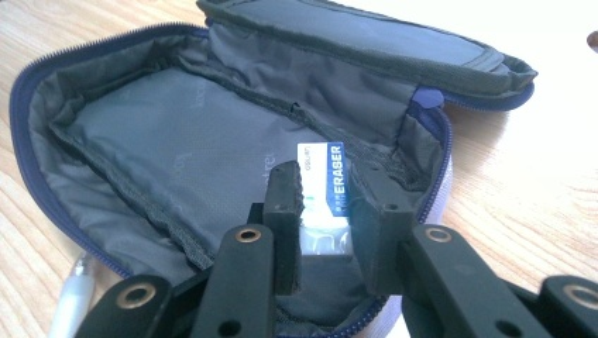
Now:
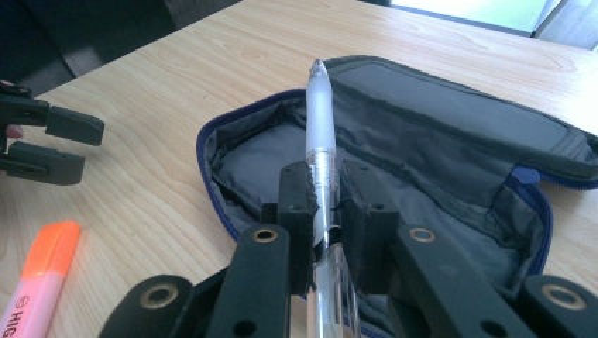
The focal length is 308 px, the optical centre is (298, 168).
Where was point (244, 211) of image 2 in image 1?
[94, 172]
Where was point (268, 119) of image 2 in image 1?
[143, 61]
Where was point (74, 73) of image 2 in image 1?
out of view
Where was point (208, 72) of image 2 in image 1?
[92, 19]
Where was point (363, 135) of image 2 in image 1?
[257, 75]
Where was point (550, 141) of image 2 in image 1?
[461, 59]
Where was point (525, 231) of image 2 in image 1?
[427, 167]
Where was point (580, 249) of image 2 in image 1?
[494, 186]
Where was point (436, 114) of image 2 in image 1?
[332, 37]
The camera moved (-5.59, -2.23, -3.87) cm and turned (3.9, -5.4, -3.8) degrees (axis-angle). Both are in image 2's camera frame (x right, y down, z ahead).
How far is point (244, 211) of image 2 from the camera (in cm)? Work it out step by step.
In image 1: (94, 172)
Lens distortion: small
Without the rotation = (94, 172) rotated by (-3.9, 5.4, 3.8) degrees = (133, 180)
Parallax in x = 133 - 244 = -111 px
Pixels from centre = 133 - 298 = -165 px
Depth = (focal length * move right - pixels from centre * move ahead) / parallax = (308 * (-5.59) - (-165) * (-3.87)) / (-111) = (-1721.72 - 638.55) / (-111) = -2360.27 / (-111) = 21.3 cm
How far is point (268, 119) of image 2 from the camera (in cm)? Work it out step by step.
In image 1: (143, 61)
Lens distortion: small
Without the rotation = (143, 61) rotated by (-3.9, 5.4, 3.8) degrees = (187, 79)
Parallax in x = 187 - 268 = -81 px
Pixels from centre = 187 - 298 = -111 px
Depth = (focal length * move right - pixels from centre * move ahead) / parallax = (308 * (-5.59) - (-111) * (-3.87)) / (-81) = (-1721.72 - 429.57) / (-81) = -2151.29 / (-81) = 26.6 cm
